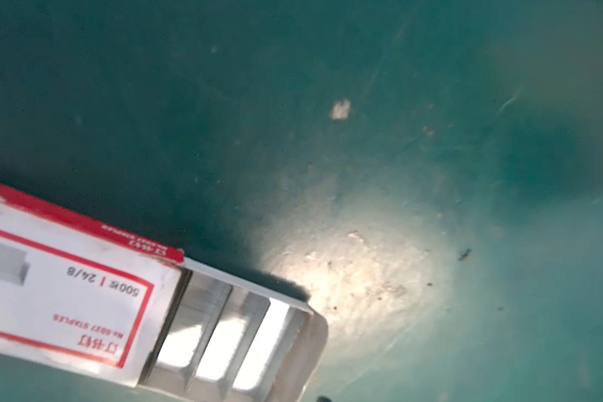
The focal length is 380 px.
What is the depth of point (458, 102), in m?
0.12
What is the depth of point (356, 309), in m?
0.13
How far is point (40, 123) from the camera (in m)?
0.10
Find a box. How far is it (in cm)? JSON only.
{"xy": [0, 273], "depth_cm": 9.8}
